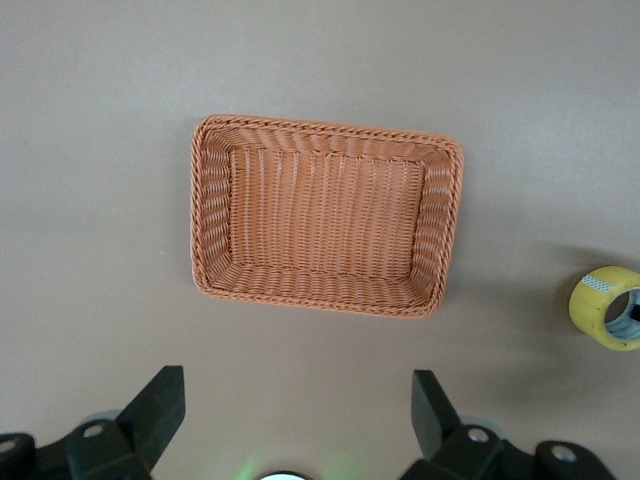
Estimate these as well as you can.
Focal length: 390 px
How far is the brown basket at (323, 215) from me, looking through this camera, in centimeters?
Close to 56.6 centimeters.

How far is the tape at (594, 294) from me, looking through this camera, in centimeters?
Close to 53.6 centimeters.

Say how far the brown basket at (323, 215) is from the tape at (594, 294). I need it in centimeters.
It's about 39.6 centimeters.

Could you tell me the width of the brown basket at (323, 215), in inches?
That'd be about 9.5 inches.

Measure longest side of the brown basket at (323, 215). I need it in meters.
0.344 meters.

